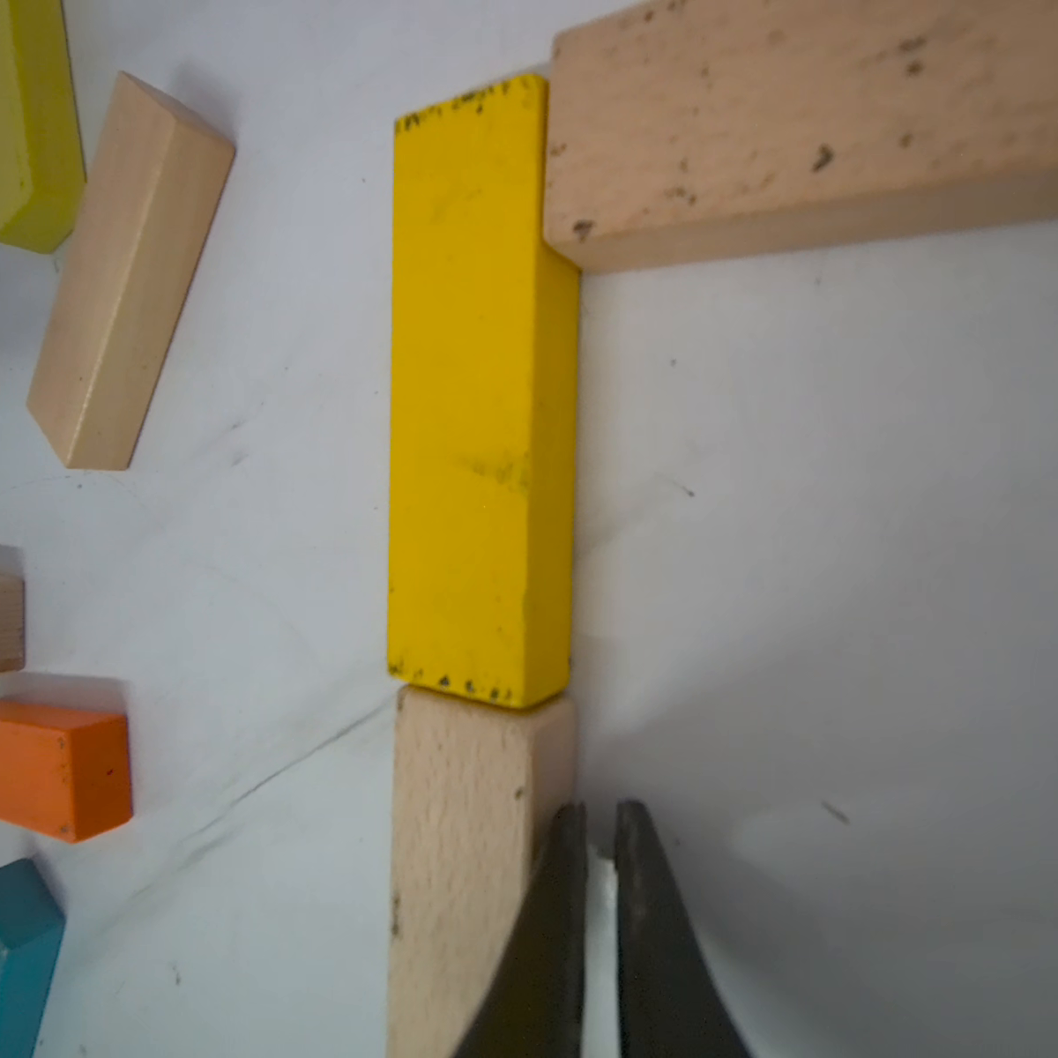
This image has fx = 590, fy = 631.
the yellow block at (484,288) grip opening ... 3.1 centimeters
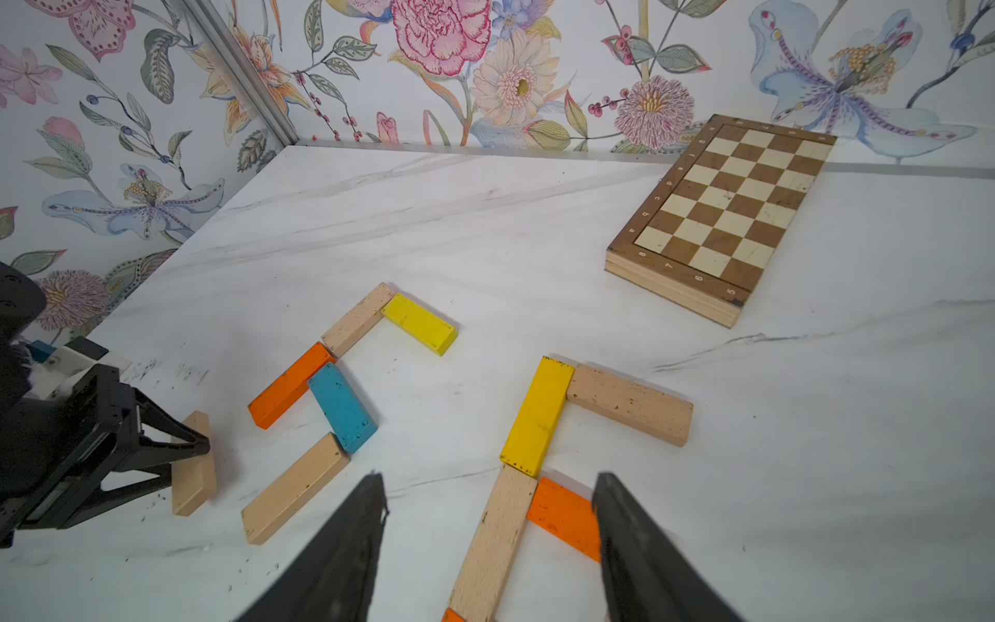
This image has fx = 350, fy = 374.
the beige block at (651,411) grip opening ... 3.2 centimeters
